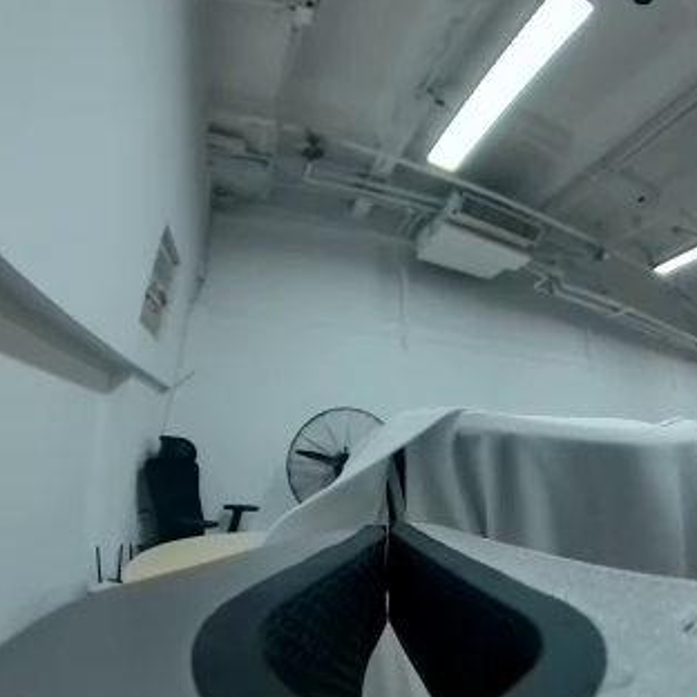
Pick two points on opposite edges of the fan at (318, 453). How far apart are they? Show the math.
Real span ~ 69.3 cm
Endpoints: (291, 487), (355, 409)
Apparent span = sqrt((355 - 291)**2 + (487 - 409)**2) = 101 px
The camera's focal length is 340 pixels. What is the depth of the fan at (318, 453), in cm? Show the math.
Depth = focal length * real span / apparent span = 340 * 69.3 / 101 = 233.3 cm
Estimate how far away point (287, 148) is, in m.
2.113
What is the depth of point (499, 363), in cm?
336.7
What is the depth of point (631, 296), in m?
4.240
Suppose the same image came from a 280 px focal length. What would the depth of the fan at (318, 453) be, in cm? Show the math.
Depth = focal length * real span / apparent span = 280 * 69.3 / 101 = 192.1 cm
